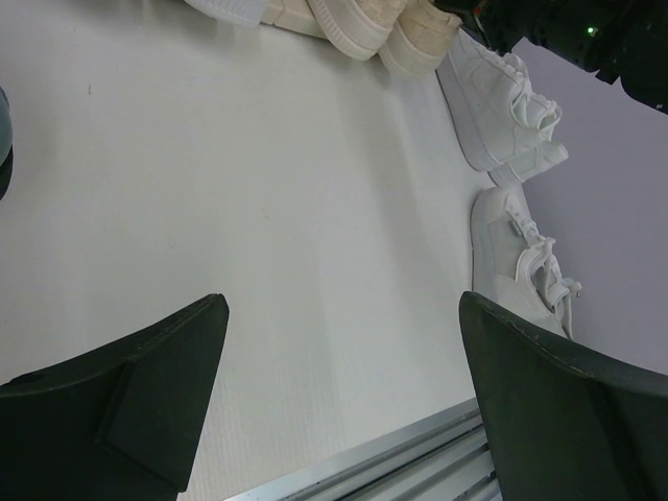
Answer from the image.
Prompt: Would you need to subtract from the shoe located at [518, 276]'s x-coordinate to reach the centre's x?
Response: Yes

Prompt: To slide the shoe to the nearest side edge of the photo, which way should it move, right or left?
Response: Right

